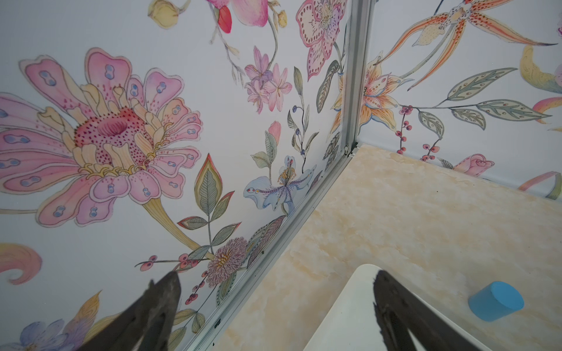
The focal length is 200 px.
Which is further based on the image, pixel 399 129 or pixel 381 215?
pixel 399 129

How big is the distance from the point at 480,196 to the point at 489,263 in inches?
5.32

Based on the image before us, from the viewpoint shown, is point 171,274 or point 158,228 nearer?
point 171,274

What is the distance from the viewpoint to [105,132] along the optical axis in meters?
0.164

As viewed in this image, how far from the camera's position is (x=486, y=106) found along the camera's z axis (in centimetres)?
37.0

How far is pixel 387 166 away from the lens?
48.3 centimetres

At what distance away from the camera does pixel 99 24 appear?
0.466 ft

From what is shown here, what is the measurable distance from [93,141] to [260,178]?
0.748ft

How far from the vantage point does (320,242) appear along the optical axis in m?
0.379

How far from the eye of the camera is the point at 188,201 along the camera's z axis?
0.252 metres

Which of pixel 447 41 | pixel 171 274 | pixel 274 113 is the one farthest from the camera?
pixel 447 41

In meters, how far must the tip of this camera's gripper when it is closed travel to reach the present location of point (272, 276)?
0.283

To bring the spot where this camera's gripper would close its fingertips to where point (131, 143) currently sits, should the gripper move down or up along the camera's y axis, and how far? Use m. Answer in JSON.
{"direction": "up", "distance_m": 0.074}

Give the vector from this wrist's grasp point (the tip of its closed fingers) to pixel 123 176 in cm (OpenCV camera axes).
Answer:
(-14.6, -4.6, 9.0)

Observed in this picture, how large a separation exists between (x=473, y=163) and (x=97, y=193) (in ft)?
2.135

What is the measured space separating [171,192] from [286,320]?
246 mm

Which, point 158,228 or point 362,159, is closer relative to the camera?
point 158,228

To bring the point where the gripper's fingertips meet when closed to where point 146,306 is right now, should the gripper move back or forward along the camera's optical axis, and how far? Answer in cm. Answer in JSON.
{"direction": "back", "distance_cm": 2.3}

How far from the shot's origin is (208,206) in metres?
0.280

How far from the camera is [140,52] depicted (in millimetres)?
165

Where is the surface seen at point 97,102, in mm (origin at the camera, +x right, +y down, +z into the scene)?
(-142, -51, 155)

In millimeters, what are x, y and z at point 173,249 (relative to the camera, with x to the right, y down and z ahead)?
(-138, 96, 258)

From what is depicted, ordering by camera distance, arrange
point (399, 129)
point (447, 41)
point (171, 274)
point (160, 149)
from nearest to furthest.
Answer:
point (171, 274), point (160, 149), point (447, 41), point (399, 129)

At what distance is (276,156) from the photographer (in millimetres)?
367

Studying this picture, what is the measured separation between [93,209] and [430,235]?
18.91 inches

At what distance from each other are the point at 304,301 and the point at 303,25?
1.327 ft

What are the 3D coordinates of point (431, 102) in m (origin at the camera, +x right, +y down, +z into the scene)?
(0.328, -0.137, 0.423)
